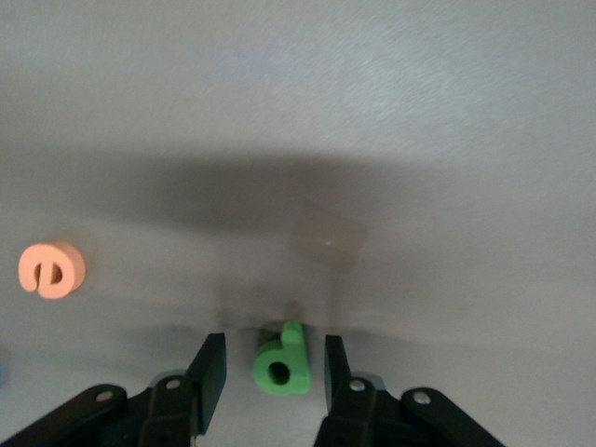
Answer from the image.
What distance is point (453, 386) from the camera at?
16.5 centimetres, roughly.
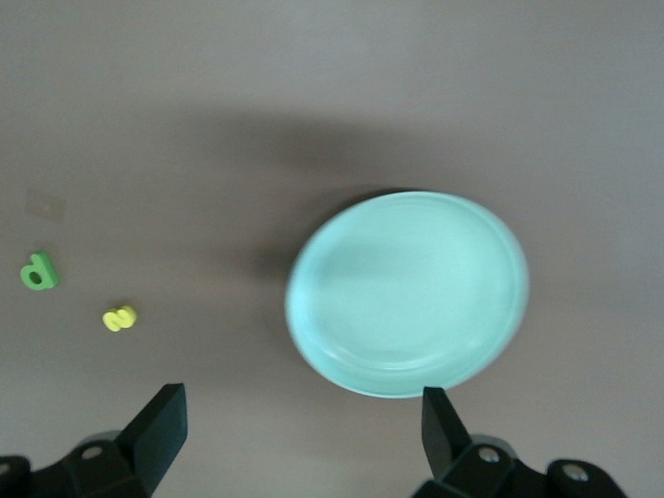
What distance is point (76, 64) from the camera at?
28.1 centimetres, roughly.
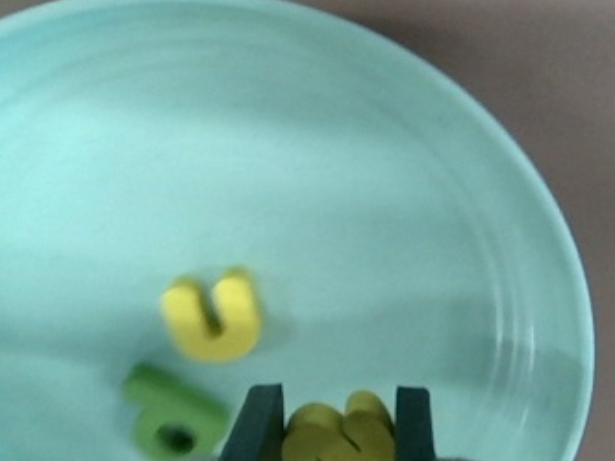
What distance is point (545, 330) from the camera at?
18.4 centimetres, roughly.
